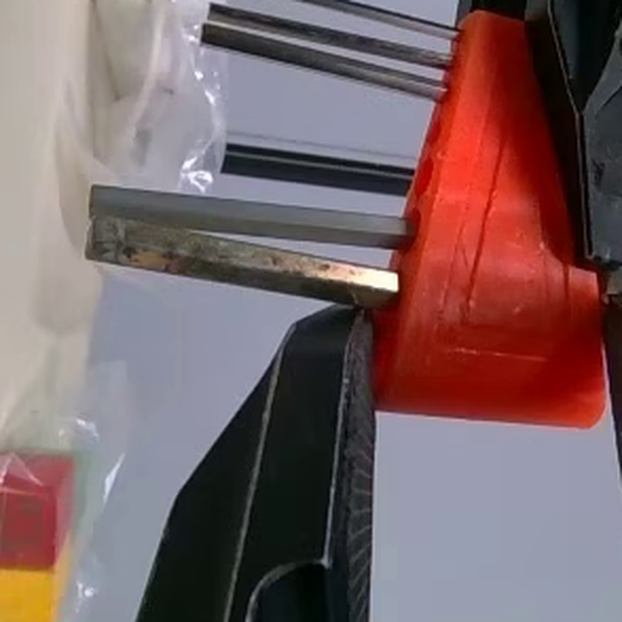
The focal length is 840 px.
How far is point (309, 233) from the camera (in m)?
0.101
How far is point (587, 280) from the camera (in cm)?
9.6
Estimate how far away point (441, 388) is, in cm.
9.4
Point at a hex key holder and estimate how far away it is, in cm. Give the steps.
Location: (491, 278)
Edge pixels: (488, 419), (505, 17)
Apparent span = √((505 − 488)² + (419 − 17)²) = 402 px
Real span ≈ 4.9 cm
Distance from the camera = focal length × real span ÷ apparent span = 840 × 4.9 ÷ 402 = 10.2 cm
